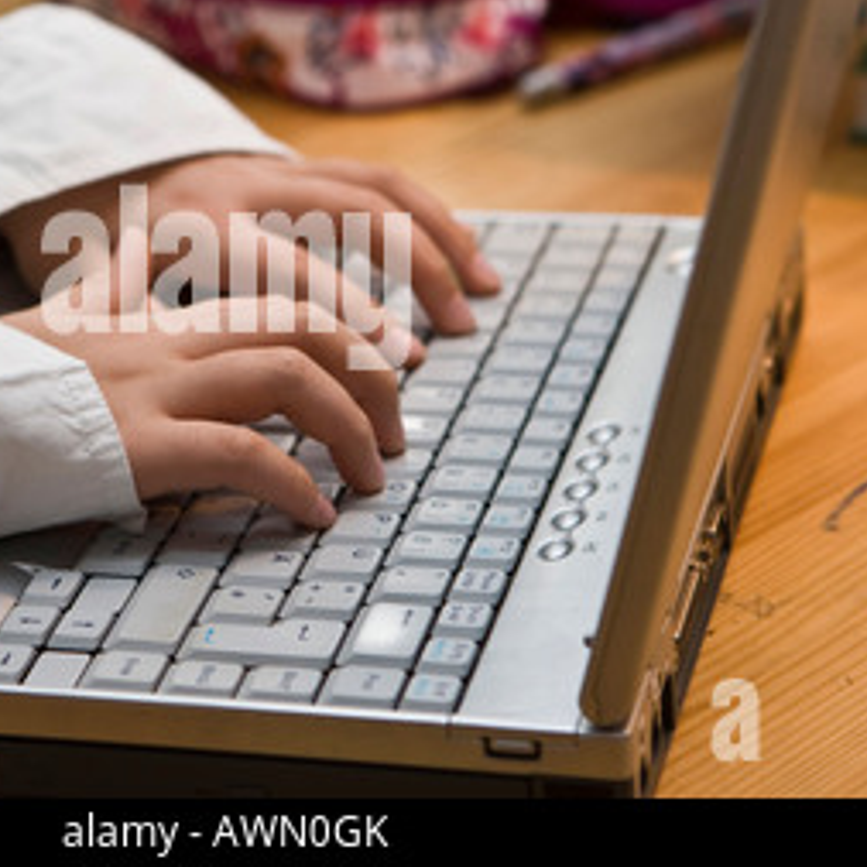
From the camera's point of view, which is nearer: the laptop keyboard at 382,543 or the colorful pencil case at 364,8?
Closer: the laptop keyboard
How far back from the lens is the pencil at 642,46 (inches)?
Looks like 50.7 inches.
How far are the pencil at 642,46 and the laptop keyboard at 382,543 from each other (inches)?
About 16.9 inches, straight-line.
